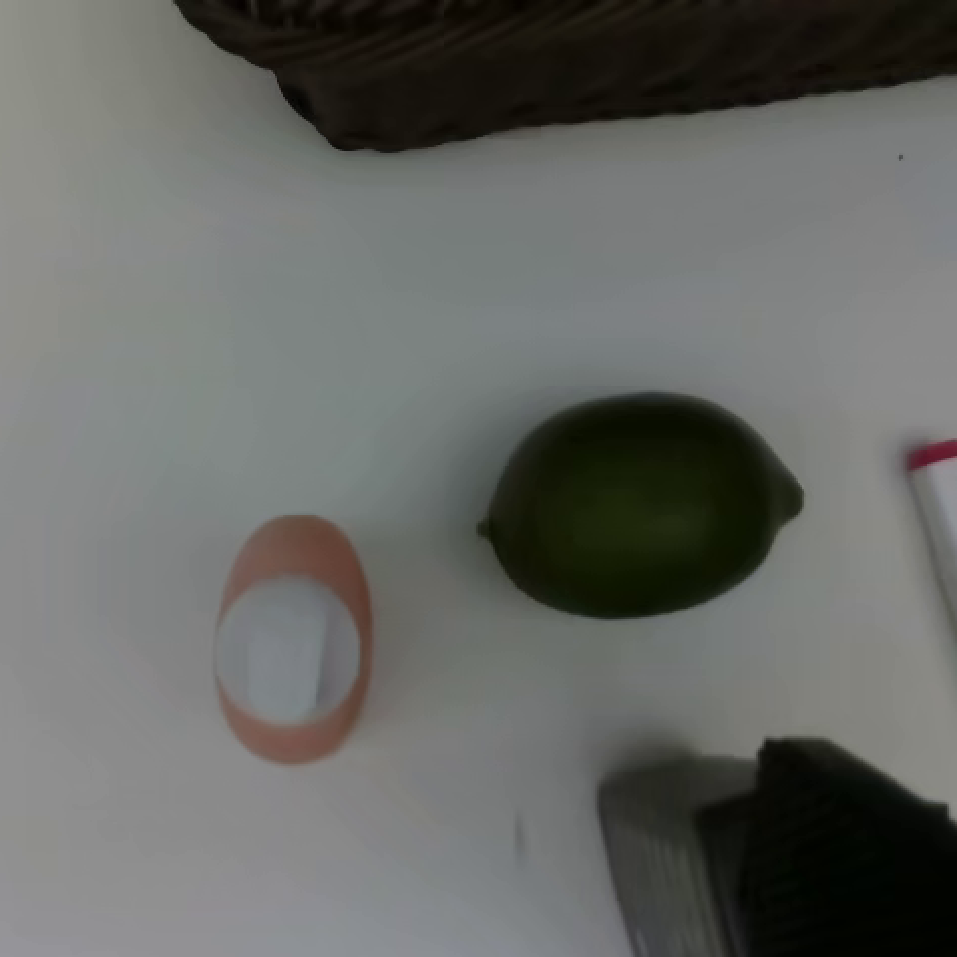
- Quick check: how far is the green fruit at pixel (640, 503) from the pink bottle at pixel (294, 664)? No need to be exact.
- It comes to 11 centimeters.
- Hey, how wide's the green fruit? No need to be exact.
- I'd estimate 7 centimeters.
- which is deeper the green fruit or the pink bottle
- The green fruit.
